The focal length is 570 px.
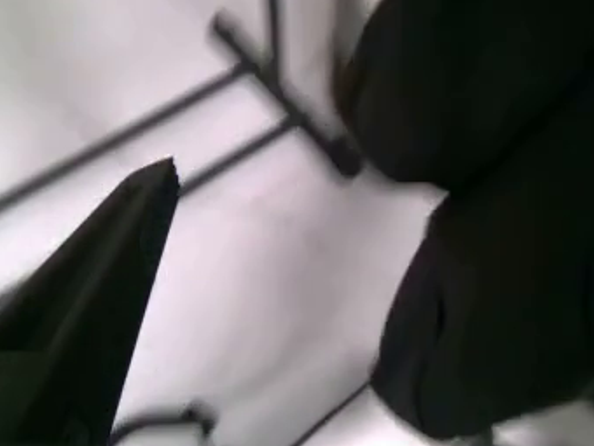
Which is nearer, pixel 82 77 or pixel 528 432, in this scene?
pixel 528 432

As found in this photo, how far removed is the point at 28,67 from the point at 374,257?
67.2 centimetres

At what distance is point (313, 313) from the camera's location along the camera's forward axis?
0.814 metres

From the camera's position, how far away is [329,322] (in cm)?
81.0

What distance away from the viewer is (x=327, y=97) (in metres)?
0.977

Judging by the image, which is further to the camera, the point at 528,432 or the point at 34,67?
the point at 34,67

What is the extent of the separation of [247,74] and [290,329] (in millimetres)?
456

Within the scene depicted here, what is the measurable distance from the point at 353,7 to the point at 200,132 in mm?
366

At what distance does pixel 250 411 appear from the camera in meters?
0.756

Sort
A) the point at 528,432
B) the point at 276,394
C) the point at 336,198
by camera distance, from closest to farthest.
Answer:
the point at 528,432
the point at 276,394
the point at 336,198

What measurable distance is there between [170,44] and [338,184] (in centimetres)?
41.1

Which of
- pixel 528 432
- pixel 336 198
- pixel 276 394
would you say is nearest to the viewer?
pixel 528 432

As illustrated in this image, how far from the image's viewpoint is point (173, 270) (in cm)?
83.5

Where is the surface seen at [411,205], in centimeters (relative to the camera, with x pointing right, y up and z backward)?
(18.2, 2.8, -88.6)

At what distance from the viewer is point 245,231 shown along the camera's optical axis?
2.846 feet

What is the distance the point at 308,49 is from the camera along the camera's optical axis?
103.7 centimetres

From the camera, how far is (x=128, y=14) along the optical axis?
1.061 metres

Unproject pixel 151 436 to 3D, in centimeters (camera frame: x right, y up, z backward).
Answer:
(-17.8, -26.3, -73.9)

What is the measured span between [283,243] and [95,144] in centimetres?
34.7

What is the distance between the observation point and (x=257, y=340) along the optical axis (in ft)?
2.612

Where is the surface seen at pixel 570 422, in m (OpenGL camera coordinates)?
(0.259, -0.189, -0.526)
